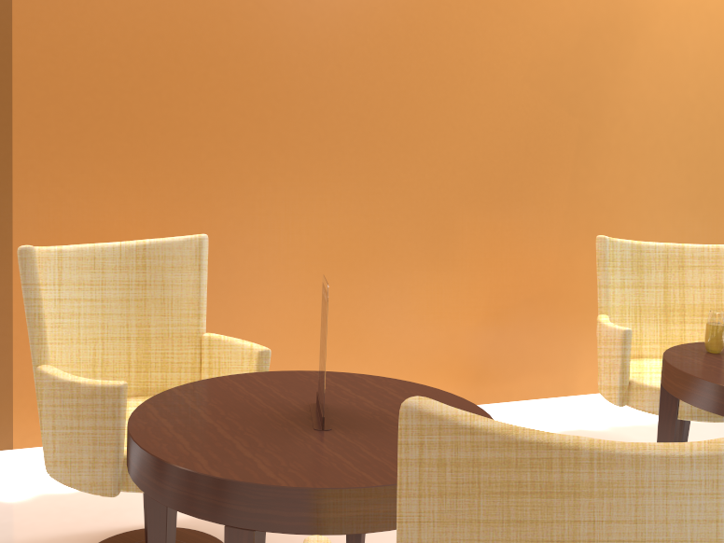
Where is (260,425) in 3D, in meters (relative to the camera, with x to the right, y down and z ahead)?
(-0.23, 0.36, 1.92)

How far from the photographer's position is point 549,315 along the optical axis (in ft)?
14.1

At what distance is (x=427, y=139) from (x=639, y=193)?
4.35 feet

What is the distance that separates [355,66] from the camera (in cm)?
366

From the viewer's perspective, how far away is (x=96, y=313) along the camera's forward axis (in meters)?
2.74

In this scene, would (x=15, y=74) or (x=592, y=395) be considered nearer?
(x=15, y=74)

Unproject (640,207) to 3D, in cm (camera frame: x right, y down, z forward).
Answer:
(150, -34, 445)

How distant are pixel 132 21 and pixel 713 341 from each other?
2.49 m

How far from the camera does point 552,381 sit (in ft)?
14.3

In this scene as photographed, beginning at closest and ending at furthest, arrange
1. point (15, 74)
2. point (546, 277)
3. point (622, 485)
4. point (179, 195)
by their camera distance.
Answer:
point (622, 485), point (15, 74), point (179, 195), point (546, 277)

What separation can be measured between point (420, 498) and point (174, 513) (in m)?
1.32

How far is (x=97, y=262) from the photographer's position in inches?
108

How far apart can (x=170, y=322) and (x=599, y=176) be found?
2476 millimetres

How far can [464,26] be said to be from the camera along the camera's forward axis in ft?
12.6

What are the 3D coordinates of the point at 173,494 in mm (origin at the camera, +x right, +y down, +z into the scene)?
(-378, 447, 1664)

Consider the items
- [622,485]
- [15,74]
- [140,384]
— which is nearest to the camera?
[622,485]

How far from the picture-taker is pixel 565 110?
164 inches

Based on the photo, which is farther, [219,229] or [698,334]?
[698,334]

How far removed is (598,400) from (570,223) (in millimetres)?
1075

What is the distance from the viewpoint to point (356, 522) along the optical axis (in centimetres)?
159

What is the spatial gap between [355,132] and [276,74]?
1.46ft

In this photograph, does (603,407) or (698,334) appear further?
(603,407)

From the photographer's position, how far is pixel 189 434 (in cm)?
184
